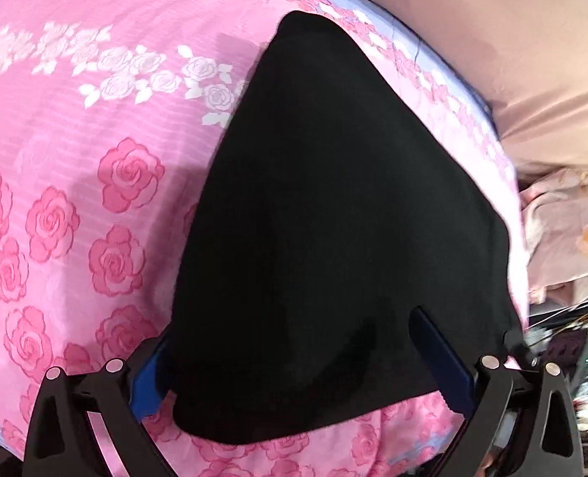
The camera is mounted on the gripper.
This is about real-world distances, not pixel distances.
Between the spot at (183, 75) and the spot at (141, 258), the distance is 11 centimeters.
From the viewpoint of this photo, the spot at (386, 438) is 13 centimeters away.
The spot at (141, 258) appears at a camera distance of 10 centimeters.
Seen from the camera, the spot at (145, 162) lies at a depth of 11 centimeters.
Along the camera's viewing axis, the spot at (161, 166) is 11 centimeters out.
